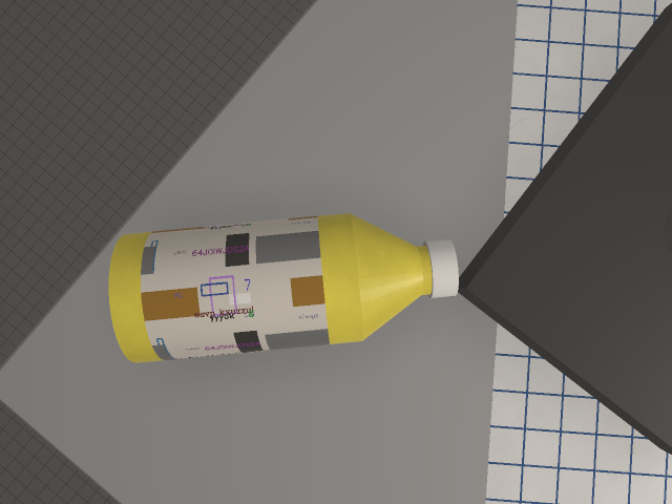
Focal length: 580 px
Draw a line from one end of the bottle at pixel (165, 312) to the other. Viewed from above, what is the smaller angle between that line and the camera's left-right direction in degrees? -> 5
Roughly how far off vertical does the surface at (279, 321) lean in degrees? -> 58
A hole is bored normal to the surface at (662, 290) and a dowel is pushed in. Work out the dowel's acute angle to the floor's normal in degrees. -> 0
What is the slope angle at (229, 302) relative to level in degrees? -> 11
